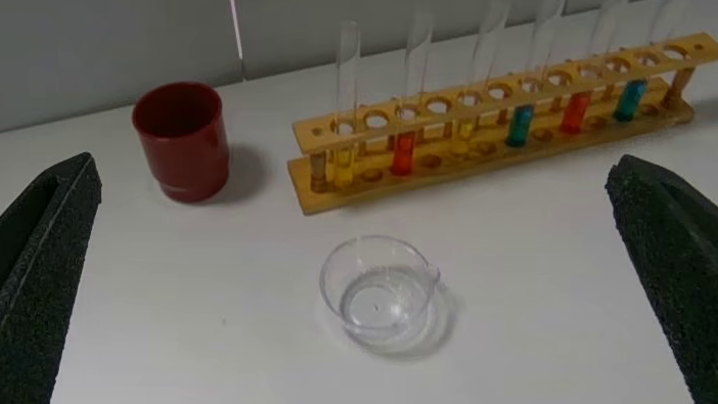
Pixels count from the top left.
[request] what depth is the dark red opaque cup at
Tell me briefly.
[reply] Approximately 62.7 centimetres.
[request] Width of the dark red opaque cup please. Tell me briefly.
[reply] Looks like 7.5 centimetres.
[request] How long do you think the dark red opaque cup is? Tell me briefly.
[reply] 11.1 centimetres or so.
